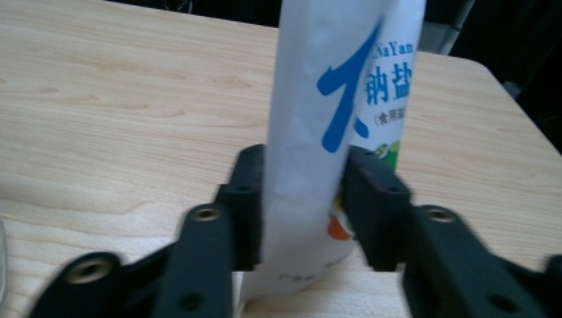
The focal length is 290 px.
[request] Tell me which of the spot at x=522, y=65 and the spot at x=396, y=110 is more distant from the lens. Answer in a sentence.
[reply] Looking at the spot at x=522, y=65 and the spot at x=396, y=110, the one further back is the spot at x=522, y=65.
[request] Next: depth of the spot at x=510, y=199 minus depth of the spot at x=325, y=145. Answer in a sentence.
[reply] The camera's distance to the spot at x=510, y=199 is greater than its distance to the spot at x=325, y=145 by 5.2 inches.
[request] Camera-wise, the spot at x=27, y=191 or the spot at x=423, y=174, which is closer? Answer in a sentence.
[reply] Checking the spot at x=27, y=191 against the spot at x=423, y=174, the one with less depth is the spot at x=27, y=191.
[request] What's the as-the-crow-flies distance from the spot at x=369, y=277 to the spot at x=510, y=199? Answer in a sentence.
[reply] The spot at x=510, y=199 lies at a distance from the spot at x=369, y=277 of about 5.5 inches.
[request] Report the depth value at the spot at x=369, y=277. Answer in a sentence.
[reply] Along the camera's viewing axis, the spot at x=369, y=277 is 6.2 inches out.
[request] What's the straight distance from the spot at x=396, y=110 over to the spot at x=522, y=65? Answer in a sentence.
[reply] The actual distance between the spot at x=396, y=110 and the spot at x=522, y=65 is close to 76.6 inches.
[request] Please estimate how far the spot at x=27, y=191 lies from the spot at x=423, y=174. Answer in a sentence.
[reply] The spot at x=27, y=191 and the spot at x=423, y=174 sit about 10.7 inches from each other.
